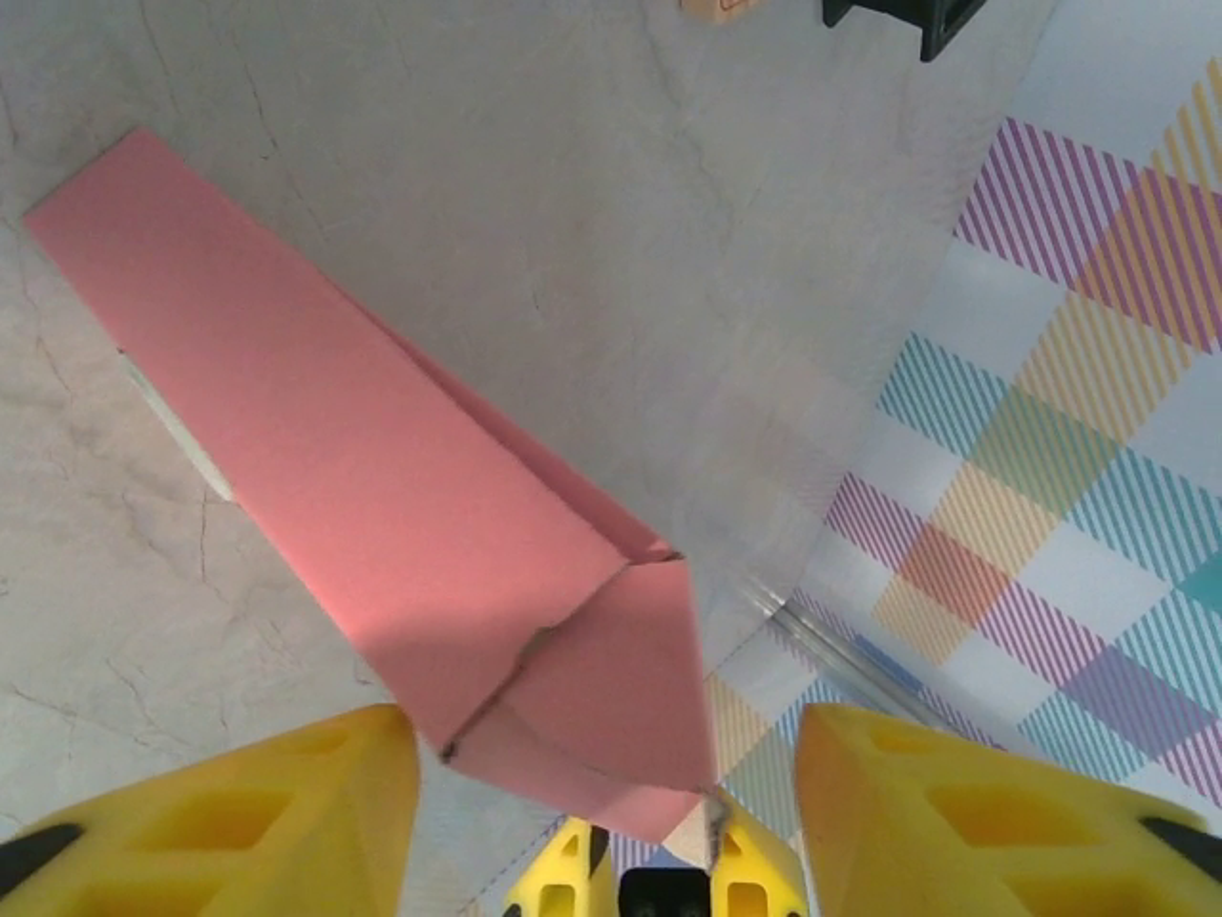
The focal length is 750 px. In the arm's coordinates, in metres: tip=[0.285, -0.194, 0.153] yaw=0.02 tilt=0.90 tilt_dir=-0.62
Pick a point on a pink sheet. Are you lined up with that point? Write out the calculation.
Pink sheet: at (440, 533)
Spot straight below the gripper: (120, 260)
Offset right in the image ≈ -0.001 m
Offset up in the image ≈ 0.021 m (as if seen from straight overhead; perspective puts the point's pixel below the landing spot)
Image right, in the arm's axes = (cos(yaw), sin(yaw)) = (cos(0.02), sin(0.02)) = (1.000, 0.020)
Image up, in the arm's axes = (-sin(yaw), cos(yaw)) = (-0.020, 1.000)
Move = offset right × image right + offset up × image up = -0.001 × (1.000, 0.020) + 0.021 × (-0.020, 1.000) = (-0.001, 0.021) m
Target = tip + move = (0.285, -0.194) + (-0.001, 0.021) = (0.284, -0.173) m
Distance to move = √((-0.001)² + 0.021²) = 0.021 m
Lined up (within 0.02 m)? 0.021 ≥ 0.02, so no
